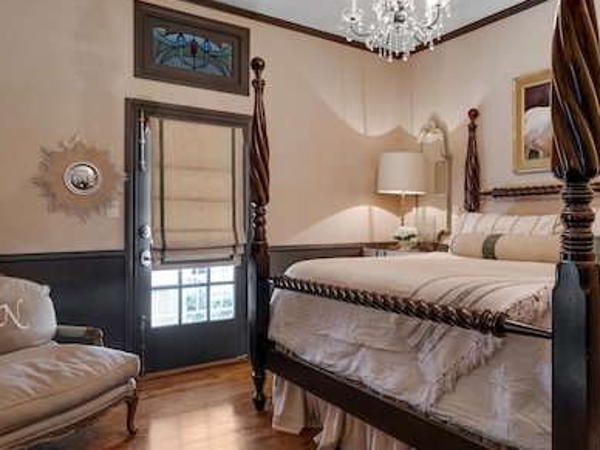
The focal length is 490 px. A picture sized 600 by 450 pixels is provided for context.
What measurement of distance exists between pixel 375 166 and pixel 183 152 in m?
1.93

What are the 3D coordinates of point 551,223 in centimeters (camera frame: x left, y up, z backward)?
(-170, 1, -332)

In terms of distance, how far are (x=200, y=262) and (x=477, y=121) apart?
260 centimetres

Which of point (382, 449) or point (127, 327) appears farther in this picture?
point (127, 327)

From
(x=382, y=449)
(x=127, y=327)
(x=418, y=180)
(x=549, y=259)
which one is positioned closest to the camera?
(x=382, y=449)

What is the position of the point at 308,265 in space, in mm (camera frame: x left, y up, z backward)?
(-46, -221, -2649)

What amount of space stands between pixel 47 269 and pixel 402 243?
2.81 metres

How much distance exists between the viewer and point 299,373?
2509mm

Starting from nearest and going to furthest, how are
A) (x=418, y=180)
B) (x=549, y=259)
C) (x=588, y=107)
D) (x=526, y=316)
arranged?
(x=588, y=107)
(x=526, y=316)
(x=549, y=259)
(x=418, y=180)

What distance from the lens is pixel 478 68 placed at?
427cm

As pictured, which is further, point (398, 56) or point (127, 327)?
point (398, 56)

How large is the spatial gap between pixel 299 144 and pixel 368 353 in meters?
2.62

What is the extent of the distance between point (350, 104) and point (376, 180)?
0.76 m

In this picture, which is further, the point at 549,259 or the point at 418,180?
the point at 418,180

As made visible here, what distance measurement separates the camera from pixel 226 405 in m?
3.01

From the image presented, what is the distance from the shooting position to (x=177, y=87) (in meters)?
3.79

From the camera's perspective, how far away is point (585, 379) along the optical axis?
121cm

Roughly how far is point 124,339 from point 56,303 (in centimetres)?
52

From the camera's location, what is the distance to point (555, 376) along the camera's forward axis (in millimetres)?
1291

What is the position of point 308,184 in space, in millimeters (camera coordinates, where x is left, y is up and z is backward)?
(-76, 347, -4408)

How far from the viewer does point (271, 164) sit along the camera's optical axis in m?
4.19

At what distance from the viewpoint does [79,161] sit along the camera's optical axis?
334 centimetres

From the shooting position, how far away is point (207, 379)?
355 cm
